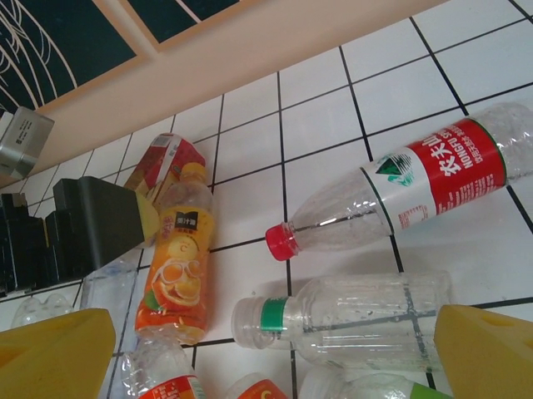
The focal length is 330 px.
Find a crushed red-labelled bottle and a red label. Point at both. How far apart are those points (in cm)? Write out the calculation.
Crushed red-labelled bottle: at (480, 154), depth ≈ 23.6 cm
Red label: at (460, 155), depth ≈ 24.0 cm
Offset in the image plane ≈ 1.3 cm
Depth offset = 24.0 - 23.6 = 0.4 cm
Total distance = √(offset in the image plane² + depth offset²) = √(1.3² + 0.4²) = 1.4 cm
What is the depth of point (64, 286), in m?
0.456
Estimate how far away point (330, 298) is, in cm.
23.5
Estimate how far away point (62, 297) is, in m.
0.403
